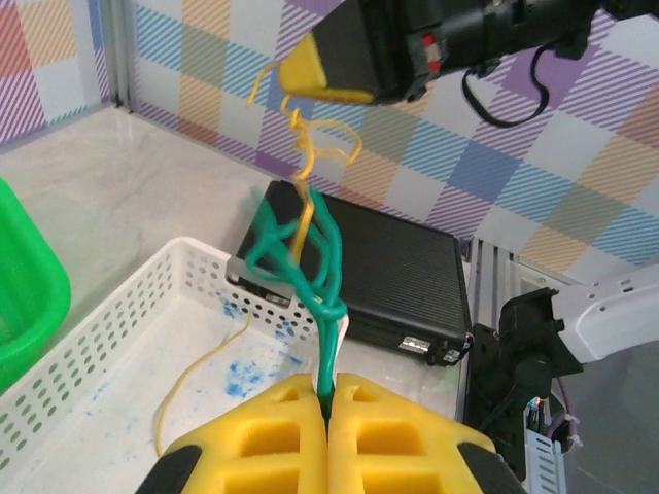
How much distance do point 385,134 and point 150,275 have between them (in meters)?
0.451

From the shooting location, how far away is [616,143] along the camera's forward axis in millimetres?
581

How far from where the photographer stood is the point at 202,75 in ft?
2.408

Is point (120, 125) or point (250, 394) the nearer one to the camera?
point (250, 394)

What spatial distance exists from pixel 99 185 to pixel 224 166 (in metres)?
0.199

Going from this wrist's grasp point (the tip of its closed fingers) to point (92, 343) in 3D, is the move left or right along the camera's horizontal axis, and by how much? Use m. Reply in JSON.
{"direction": "left", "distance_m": 0.209}

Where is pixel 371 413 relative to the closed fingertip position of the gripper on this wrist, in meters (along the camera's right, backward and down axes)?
(0.008, 0.020, -0.005)

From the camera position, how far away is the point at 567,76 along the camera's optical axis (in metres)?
0.553

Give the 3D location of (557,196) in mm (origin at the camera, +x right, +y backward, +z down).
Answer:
(380, -651, -85)

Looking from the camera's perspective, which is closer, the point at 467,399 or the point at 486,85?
the point at 467,399

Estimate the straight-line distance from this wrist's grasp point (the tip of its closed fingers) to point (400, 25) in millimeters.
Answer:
226

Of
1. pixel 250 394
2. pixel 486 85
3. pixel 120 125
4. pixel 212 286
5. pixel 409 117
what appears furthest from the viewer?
pixel 120 125

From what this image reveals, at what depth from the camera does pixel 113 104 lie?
2.550ft

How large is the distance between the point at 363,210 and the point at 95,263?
36.0cm

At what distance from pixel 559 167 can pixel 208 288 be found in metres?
0.553

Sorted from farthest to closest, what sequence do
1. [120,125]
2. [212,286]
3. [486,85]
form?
[120,125], [486,85], [212,286]

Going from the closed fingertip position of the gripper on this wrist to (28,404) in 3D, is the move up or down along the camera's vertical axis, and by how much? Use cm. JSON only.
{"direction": "down", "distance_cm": 8.6}

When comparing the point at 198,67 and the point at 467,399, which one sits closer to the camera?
the point at 467,399

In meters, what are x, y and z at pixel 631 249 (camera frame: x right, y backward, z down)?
(0.510, -0.662, 0.002)

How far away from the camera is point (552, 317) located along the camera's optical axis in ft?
1.289

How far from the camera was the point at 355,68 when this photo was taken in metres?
0.253

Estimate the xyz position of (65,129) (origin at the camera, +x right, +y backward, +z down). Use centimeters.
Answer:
(-42.3, -65.5, -19.5)

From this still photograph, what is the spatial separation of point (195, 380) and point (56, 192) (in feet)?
1.132

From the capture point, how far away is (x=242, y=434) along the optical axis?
2.69 inches

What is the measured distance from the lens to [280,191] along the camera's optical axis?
0.574 meters

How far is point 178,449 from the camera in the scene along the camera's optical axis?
0.202ft

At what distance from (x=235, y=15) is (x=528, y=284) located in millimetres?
660
